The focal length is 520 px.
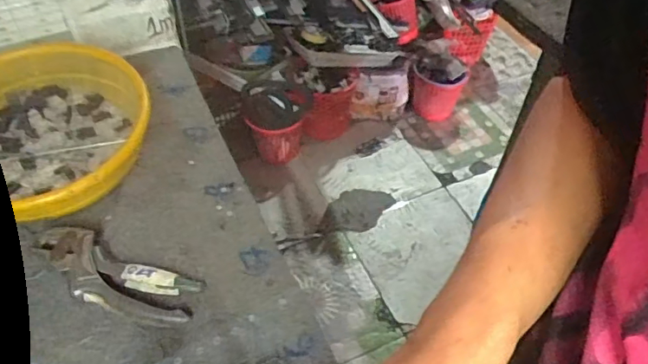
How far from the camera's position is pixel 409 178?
5.889ft

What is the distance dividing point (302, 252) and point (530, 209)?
4.369 ft

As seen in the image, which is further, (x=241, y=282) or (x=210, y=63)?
(x=210, y=63)

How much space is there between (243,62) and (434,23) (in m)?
0.782

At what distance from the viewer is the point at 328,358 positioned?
468 millimetres

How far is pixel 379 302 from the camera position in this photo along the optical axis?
150.2 cm

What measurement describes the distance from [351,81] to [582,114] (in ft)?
4.933

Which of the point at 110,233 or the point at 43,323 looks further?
the point at 110,233

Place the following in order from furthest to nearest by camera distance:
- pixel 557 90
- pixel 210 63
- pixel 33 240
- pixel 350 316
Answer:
pixel 210 63
pixel 350 316
pixel 33 240
pixel 557 90

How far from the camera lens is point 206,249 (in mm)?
543

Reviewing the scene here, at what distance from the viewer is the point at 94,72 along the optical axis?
2.089 feet

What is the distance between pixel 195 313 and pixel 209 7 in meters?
1.267

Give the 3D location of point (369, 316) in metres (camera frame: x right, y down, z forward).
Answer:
(0.128, 0.378, 1.473)

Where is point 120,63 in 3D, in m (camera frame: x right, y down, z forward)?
(-0.229, -0.133, 0.592)

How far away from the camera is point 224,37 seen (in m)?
1.845

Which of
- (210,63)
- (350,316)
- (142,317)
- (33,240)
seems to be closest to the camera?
(142,317)

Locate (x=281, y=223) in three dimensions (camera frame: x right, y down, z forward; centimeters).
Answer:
(-13.7, 13.1, 167.3)

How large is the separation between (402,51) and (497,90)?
479 millimetres

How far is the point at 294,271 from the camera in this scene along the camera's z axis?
1.567 metres

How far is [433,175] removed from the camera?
1798 mm

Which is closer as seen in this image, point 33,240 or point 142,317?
point 142,317

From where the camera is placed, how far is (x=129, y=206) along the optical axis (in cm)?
57.3

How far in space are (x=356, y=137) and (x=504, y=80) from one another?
0.667m
